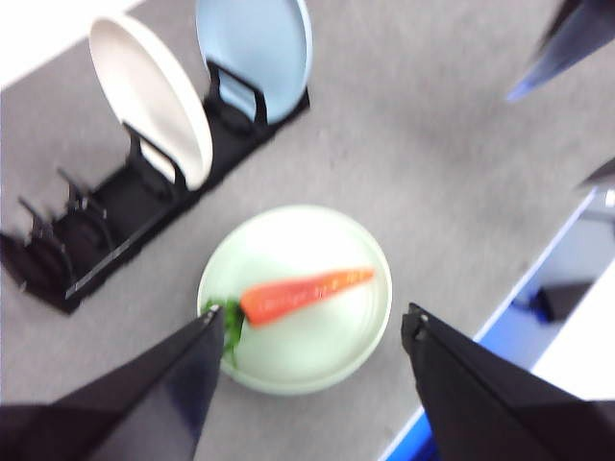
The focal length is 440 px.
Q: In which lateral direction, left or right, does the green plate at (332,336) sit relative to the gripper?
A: right
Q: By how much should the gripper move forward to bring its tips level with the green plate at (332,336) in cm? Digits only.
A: 26.5
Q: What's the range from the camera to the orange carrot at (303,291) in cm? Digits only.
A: 45.2
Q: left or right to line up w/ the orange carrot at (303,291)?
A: left
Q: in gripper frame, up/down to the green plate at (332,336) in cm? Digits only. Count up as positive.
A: -18.6
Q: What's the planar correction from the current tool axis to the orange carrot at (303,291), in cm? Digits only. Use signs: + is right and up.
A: [-1.2, -14.5]
